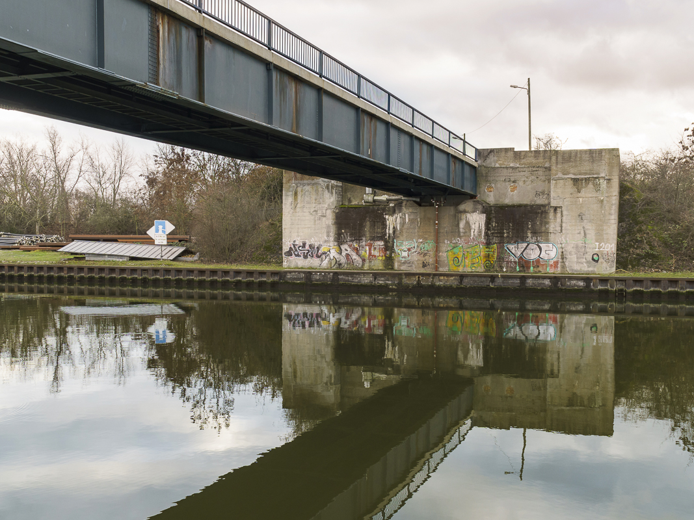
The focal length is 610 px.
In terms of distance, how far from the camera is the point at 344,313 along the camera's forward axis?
2382 cm

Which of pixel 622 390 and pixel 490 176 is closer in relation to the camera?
pixel 622 390

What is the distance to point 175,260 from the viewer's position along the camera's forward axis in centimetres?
4316

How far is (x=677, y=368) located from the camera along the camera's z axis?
41.6 feet

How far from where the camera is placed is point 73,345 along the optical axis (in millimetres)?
15627

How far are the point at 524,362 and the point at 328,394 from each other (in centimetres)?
515

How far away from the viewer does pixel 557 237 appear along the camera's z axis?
33.2m

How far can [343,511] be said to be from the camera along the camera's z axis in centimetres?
604

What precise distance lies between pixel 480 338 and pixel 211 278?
23096mm

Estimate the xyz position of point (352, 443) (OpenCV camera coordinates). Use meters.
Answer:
(0.07, 2.46, 8.12)

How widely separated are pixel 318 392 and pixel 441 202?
84.6ft

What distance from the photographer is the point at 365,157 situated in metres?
21.2

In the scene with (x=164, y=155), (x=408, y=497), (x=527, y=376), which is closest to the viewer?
(x=408, y=497)

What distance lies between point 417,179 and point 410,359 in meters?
15.7

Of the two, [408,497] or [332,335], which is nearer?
[408,497]

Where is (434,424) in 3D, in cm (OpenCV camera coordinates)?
(130, 243, 894)

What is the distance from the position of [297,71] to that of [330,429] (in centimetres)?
1064

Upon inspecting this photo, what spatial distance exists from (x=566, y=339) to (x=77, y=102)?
13.8 meters

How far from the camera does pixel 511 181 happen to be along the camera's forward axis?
1354 inches

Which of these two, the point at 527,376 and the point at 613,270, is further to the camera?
the point at 613,270

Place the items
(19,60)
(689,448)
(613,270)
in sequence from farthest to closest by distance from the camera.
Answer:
(613,270), (19,60), (689,448)

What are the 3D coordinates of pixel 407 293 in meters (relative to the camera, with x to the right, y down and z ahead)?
(3.28, 1.82, 32.92)

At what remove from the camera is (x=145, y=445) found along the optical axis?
7.74m
